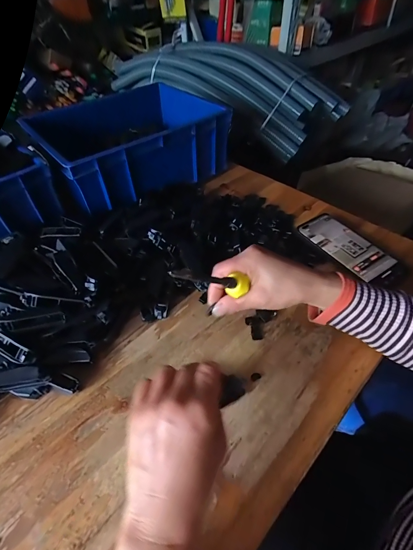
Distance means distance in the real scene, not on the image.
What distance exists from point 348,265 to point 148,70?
0.919 m

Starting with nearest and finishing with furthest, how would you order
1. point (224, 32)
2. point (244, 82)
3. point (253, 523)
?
point (253, 523) → point (244, 82) → point (224, 32)

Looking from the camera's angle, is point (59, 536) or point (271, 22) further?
point (271, 22)

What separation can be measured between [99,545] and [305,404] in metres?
0.224

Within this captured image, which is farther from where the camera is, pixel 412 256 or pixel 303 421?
pixel 412 256

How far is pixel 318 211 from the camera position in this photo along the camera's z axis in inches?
21.24

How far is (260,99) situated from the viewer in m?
0.791

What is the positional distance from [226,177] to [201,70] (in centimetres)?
40.4

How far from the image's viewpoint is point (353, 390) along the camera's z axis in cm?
31.4

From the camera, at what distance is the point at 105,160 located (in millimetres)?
456

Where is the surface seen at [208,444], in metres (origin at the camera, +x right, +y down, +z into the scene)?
(0.001, 0.118, 0.200)

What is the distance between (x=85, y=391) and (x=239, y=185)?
1.569ft

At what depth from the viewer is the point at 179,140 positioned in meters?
0.518

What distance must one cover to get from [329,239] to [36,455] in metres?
0.471

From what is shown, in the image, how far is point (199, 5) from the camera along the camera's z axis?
1071 mm

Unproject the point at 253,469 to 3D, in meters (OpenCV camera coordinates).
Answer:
(0.044, 0.183, 0.268)

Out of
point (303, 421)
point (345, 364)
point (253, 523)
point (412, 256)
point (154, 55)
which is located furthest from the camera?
point (154, 55)

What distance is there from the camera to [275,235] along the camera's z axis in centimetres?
48.1

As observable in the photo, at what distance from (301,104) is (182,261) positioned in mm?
622

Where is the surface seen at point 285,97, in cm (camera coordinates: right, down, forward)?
(21.2, -48.0, 77.1)

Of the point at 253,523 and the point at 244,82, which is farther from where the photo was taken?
the point at 244,82

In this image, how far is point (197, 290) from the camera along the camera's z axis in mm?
415

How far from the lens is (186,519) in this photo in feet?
0.602
